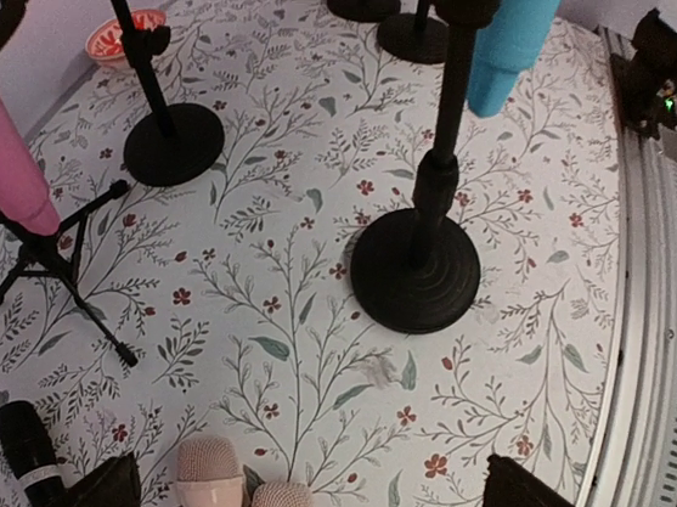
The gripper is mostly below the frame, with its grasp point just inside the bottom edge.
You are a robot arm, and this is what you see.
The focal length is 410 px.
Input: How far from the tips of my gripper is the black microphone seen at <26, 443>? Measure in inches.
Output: 11.2
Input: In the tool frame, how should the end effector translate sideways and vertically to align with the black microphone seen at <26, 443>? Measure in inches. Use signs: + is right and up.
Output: (-8.7, -5.5)
